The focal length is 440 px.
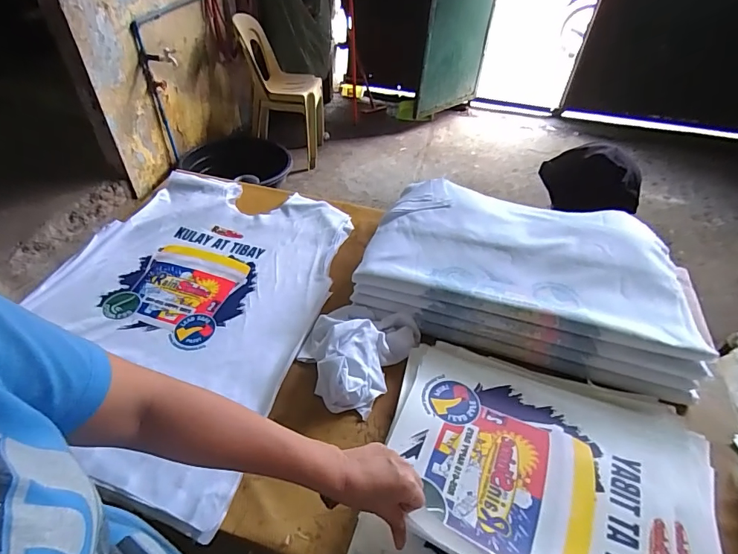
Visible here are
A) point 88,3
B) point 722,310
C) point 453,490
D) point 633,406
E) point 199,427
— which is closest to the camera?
point 199,427

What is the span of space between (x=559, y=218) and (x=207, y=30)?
7.868 ft

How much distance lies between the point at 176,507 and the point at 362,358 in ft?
1.093

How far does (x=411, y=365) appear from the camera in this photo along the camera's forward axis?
0.732m

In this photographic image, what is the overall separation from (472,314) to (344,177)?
216.9cm

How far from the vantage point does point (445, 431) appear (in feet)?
2.138

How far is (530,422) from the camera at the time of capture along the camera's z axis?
2.227 ft

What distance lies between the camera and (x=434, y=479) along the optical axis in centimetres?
60.1

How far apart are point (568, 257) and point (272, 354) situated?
56.5 cm

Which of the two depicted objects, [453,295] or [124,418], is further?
[453,295]

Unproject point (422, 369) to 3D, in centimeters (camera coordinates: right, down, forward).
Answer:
(8.3, 15.0, 72.6)

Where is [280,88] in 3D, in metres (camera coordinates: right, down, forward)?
(-0.532, -1.124, 2.579)

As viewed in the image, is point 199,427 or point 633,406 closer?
point 199,427

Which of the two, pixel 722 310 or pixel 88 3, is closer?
pixel 88 3

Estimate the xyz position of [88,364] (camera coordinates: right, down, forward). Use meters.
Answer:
(-0.191, 0.059, 0.280)

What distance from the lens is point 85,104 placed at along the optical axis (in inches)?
78.74

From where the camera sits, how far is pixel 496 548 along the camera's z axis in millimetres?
544

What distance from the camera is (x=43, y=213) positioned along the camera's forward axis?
1874 millimetres

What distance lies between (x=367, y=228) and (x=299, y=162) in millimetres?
1929

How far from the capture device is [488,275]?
81.8 cm

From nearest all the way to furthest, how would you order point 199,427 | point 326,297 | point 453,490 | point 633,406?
point 199,427, point 453,490, point 633,406, point 326,297

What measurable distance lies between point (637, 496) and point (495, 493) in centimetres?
18.3

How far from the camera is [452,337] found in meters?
0.790
